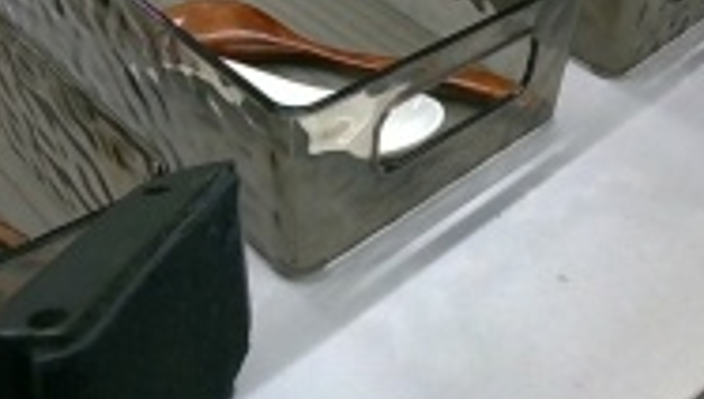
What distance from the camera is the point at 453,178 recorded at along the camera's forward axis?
1.055 ft

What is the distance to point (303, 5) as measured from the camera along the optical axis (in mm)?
414

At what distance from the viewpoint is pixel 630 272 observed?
0.30 m

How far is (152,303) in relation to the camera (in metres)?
0.08

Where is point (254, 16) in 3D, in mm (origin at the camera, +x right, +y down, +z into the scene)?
(-43, -84, 383)

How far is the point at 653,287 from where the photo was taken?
0.955 feet

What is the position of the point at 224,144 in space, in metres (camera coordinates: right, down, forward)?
(-0.040, -0.018, 0.277)

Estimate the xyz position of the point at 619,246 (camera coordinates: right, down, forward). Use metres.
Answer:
(0.103, 0.018, 0.305)

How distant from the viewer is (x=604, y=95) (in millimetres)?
373

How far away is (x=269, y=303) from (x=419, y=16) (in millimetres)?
182

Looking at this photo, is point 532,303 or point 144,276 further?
point 532,303

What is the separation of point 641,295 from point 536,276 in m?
0.04

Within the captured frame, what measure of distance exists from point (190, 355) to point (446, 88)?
0.29 meters

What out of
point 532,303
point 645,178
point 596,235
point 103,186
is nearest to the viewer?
point 103,186

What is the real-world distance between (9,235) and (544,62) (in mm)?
201

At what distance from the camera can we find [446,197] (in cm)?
32.2

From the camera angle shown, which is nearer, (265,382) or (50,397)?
(50,397)

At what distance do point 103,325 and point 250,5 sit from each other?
332mm

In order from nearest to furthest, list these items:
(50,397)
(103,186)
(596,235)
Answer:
(50,397) < (103,186) < (596,235)

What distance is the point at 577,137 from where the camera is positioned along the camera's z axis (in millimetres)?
350

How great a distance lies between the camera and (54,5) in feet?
1.11

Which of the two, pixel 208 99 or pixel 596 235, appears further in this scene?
pixel 596 235
